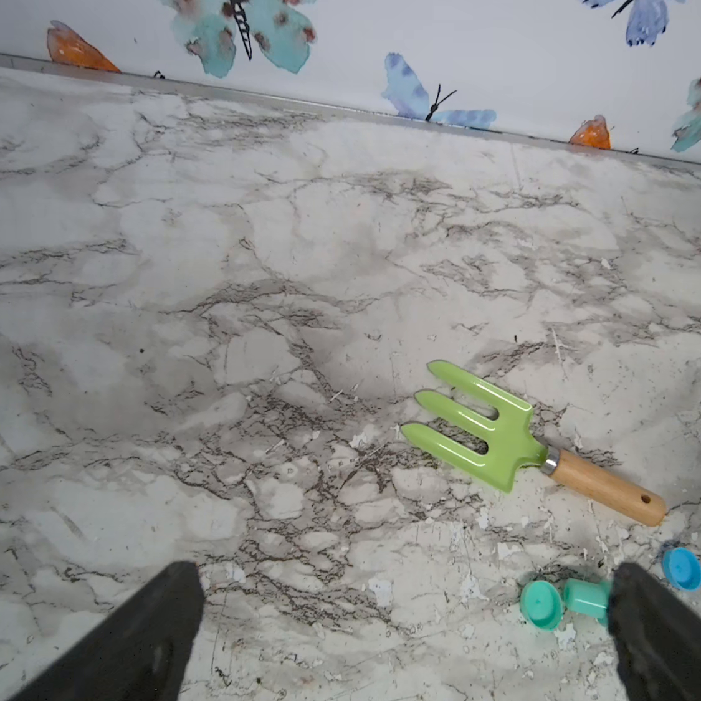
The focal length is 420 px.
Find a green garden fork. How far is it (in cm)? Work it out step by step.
Location: (515, 452)
Edges: (415, 395), (660, 521)
Size in pixels = sqrt((660 - 415)^2 + (521 - 395)^2) = 276 px
Actual size ≈ 18.9 cm
Depth = focal length * actual size / size in pixels = 420 * 18.9 / 276 = 28.8 cm
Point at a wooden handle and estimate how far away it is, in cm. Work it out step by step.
Location: (577, 472)
Edges: (558, 464), (664, 516)
Size in pixels = sqrt((664 - 558)^2 + (516 - 464)^2) = 118 px
Actual size ≈ 8.0 cm
Depth = focal length * actual size / size in pixels = 420 * 8.0 / 118 = 28.5 cm
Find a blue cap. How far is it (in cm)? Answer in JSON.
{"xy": [681, 566], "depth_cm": 30.6}
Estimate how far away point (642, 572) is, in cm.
8.2
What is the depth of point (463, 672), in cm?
25.6
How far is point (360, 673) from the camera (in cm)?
24.6
